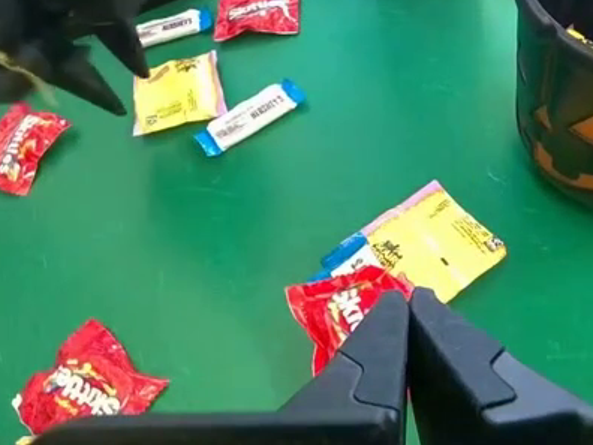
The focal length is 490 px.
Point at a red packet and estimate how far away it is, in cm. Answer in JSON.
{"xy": [259, 9], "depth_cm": 47.3}
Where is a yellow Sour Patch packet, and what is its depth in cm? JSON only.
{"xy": [436, 249], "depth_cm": 31.8}
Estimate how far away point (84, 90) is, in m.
0.350
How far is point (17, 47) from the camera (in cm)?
28.4
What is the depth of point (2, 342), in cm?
33.7
